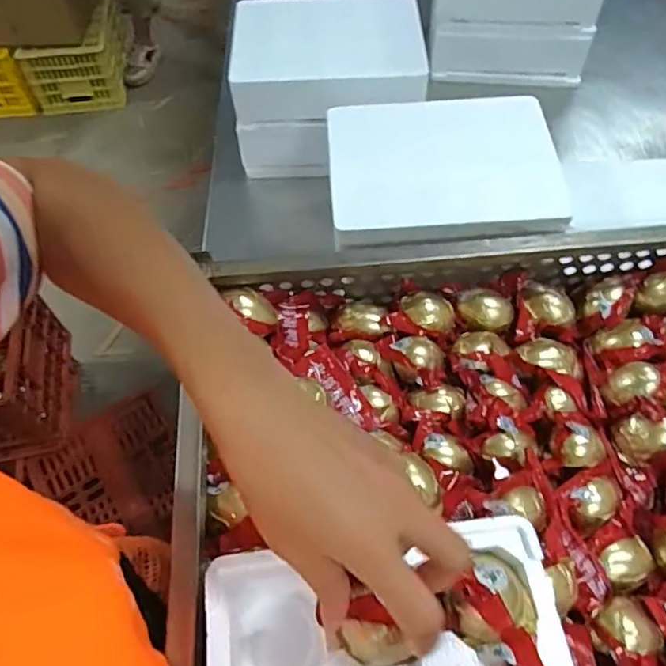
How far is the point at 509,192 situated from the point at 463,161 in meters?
0.08

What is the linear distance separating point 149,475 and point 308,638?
3.174 ft

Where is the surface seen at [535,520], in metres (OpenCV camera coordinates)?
(0.162, 0.149, 0.457)

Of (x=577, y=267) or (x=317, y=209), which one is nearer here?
(x=577, y=267)

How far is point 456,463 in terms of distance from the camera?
52.7 cm

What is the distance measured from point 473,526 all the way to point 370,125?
54.8cm

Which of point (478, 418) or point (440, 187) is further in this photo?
point (440, 187)

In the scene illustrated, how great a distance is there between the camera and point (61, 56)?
7.618ft

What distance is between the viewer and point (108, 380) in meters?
1.70

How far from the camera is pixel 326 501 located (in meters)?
0.26

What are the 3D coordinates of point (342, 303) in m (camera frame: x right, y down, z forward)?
(0.011, -0.033, 0.613)

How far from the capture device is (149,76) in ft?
8.35

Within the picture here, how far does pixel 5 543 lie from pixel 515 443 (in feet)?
1.34

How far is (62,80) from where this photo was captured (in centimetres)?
235.8

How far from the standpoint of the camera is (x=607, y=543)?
0.49 m

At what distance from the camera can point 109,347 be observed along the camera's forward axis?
5.479 feet

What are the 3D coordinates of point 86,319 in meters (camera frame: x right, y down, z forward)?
(-0.694, -0.039, 1.637)

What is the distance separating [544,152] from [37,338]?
1127 millimetres

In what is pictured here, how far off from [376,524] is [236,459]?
7.1 centimetres

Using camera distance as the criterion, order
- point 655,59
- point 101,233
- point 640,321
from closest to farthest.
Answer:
point 101,233
point 640,321
point 655,59

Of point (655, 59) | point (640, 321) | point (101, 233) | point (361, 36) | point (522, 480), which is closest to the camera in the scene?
point (101, 233)

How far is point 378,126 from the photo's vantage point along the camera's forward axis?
73.7cm

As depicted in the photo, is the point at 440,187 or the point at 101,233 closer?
the point at 101,233
